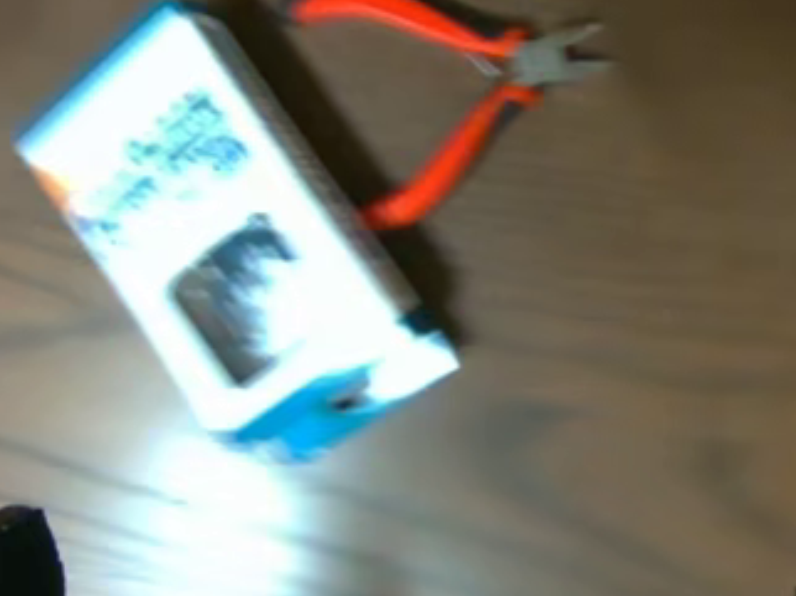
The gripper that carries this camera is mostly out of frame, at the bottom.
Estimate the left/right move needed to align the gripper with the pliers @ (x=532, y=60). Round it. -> 0.04 metres to the right
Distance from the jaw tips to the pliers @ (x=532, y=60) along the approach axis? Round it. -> 0.19 metres
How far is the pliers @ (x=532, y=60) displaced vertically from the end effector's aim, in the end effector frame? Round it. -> 0.03 metres up
